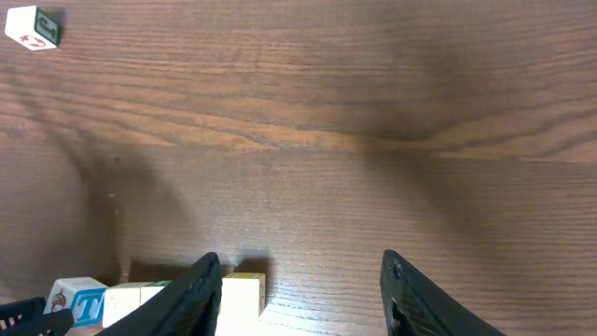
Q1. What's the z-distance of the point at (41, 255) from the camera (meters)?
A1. approx. 0.284m

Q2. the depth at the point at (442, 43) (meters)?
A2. approx. 0.292m

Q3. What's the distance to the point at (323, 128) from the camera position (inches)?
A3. approx. 11.2in

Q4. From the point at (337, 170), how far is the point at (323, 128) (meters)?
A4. approx. 0.042m

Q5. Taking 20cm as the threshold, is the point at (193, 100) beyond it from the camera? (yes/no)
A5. yes

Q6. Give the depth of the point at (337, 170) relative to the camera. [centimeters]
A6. approx. 27.7cm

